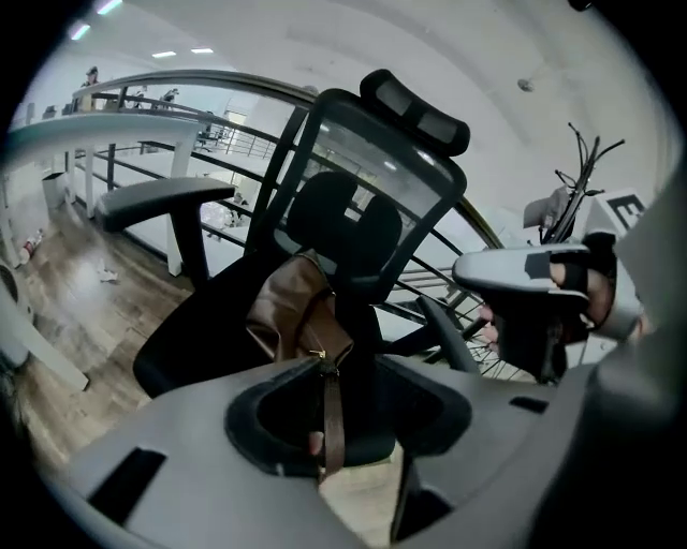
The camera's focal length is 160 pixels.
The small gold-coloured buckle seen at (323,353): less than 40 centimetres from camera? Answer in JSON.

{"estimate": true}

